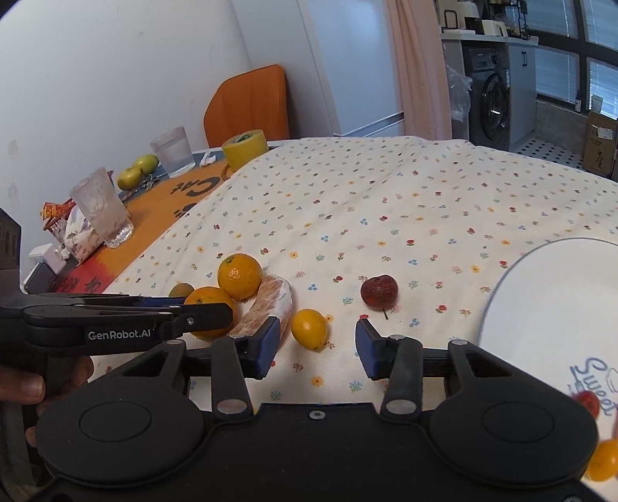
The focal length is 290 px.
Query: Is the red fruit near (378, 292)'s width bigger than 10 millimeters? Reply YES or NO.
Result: YES
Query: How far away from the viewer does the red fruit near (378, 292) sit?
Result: 193 millimeters, roughly.
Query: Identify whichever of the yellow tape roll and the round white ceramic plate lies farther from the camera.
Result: I'd go with the yellow tape roll.
